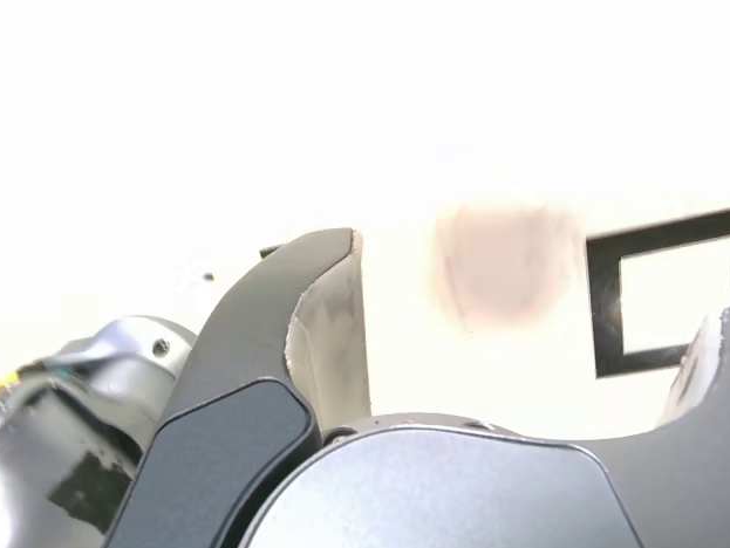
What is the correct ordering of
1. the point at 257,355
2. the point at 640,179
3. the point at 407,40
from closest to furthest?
1. the point at 257,355
2. the point at 407,40
3. the point at 640,179

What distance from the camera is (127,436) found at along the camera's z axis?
257mm

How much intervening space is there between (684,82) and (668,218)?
7.1cm

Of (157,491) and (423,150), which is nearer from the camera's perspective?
(157,491)

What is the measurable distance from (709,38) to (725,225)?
10.1 cm

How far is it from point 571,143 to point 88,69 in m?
0.263

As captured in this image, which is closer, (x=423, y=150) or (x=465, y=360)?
(x=423, y=150)

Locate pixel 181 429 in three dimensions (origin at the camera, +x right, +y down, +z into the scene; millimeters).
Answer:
(-28, 23, 68)

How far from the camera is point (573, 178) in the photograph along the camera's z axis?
0.822 ft

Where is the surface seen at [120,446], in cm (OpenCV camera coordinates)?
(-13.8, 9.8, 25.3)

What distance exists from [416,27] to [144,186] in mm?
180

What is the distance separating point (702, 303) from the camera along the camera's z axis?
0.278 metres

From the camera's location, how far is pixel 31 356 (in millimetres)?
349

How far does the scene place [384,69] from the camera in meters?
0.233

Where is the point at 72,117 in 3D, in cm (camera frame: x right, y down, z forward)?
(-16.8, -9.0, 25.8)

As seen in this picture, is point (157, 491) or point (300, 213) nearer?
point (157, 491)

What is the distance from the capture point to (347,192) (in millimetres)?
266

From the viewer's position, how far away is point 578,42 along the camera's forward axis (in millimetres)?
220

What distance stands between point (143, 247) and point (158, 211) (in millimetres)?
30

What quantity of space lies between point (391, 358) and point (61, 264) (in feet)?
0.773

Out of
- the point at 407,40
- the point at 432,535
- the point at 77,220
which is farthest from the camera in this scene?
the point at 77,220

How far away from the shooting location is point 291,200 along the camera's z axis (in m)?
0.271

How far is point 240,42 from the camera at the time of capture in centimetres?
23.3
